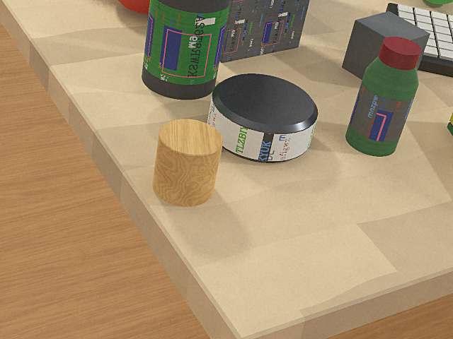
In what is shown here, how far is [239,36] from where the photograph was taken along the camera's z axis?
706 mm

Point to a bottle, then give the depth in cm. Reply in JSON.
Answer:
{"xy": [384, 98], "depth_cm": 59.7}

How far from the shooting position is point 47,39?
27.36 inches

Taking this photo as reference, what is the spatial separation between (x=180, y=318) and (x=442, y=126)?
78.2 cm

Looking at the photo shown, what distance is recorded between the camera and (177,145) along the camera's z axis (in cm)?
51.5

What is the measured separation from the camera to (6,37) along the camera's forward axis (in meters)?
2.057

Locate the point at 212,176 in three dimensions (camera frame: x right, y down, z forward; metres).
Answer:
(-0.010, 0.005, 0.532)

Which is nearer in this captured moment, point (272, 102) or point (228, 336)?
point (228, 336)

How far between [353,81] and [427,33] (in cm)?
8.1

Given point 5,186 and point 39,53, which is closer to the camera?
point 39,53

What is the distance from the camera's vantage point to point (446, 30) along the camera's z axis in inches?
32.26

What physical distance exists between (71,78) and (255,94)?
0.525 ft

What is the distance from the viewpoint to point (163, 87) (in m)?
0.645

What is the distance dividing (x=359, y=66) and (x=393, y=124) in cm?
13.4

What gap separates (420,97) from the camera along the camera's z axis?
2.371 feet

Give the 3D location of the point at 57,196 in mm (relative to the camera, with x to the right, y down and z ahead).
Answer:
(-343, 55, 1565)

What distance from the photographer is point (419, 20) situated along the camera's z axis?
828 millimetres

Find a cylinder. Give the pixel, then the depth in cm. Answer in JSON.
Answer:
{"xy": [187, 162], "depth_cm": 51.3}
